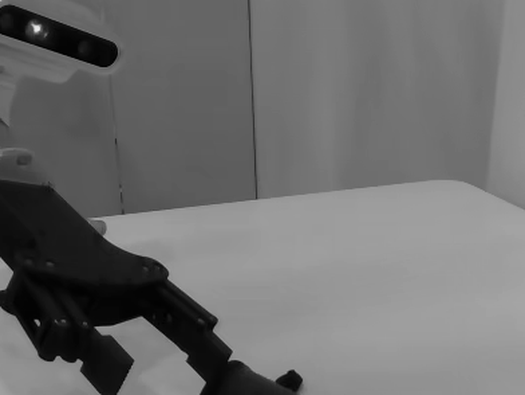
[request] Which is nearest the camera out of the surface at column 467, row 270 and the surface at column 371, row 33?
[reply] The surface at column 467, row 270
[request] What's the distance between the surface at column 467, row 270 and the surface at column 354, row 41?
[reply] About 59.9 centimetres
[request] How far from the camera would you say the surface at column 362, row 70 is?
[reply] About 114.0 centimetres
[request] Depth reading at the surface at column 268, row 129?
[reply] About 151.5 centimetres
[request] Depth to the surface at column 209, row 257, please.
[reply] About 65.4 centimetres
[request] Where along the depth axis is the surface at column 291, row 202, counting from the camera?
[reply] About 77.8 centimetres
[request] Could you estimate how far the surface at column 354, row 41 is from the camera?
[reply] About 115.1 centimetres
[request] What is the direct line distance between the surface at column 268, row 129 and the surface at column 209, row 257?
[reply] About 88.0 centimetres
